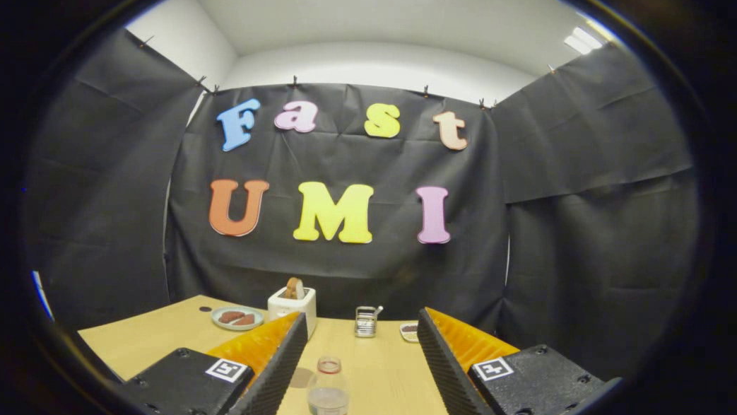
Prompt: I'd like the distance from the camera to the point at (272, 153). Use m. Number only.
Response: 1.117

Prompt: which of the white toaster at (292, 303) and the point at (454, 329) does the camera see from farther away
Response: white toaster at (292, 303)

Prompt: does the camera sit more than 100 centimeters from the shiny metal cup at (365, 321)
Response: No.

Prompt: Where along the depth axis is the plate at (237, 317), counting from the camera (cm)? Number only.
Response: 65.7

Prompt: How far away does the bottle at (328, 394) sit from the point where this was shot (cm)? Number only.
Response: 20.2

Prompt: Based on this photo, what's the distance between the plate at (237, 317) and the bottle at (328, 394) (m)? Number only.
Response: 0.651

